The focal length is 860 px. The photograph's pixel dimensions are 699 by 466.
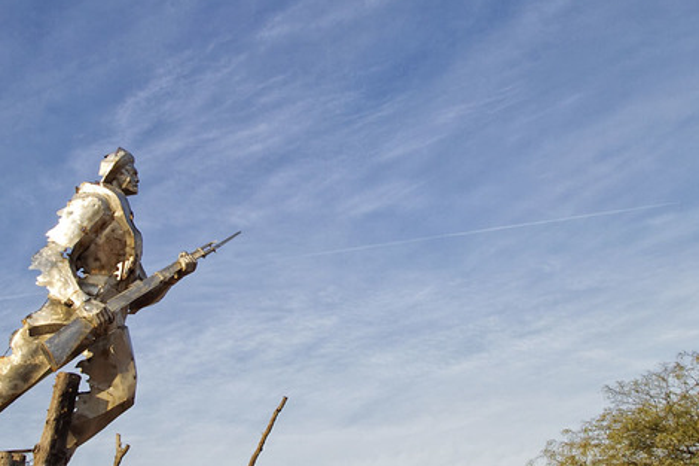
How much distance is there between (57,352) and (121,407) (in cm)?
85

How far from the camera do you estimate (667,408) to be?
62.8ft

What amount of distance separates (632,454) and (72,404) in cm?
1512

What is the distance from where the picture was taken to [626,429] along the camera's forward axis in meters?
18.9

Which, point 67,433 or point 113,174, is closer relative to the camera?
point 67,433

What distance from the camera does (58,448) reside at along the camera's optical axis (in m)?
6.31

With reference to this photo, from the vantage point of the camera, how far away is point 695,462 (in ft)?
57.6

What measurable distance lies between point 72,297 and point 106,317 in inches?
13.6

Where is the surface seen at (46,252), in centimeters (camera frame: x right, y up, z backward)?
(-256, -16, -720)

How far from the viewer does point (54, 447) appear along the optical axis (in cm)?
627

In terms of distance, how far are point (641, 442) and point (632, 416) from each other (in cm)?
61

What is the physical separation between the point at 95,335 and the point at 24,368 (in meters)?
0.62

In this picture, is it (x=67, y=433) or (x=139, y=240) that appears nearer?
(x=67, y=433)

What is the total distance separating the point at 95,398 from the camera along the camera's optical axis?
7.06 meters

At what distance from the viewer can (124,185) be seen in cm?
799

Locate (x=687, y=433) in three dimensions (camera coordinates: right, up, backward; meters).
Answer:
(7.12, -4.24, -18.35)

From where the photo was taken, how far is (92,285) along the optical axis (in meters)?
7.33

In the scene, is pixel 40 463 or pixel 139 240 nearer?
pixel 40 463

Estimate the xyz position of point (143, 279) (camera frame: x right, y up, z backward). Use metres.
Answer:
(-1.88, -0.42, -7.77)

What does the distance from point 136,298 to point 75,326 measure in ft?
2.58

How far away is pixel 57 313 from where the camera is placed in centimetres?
704
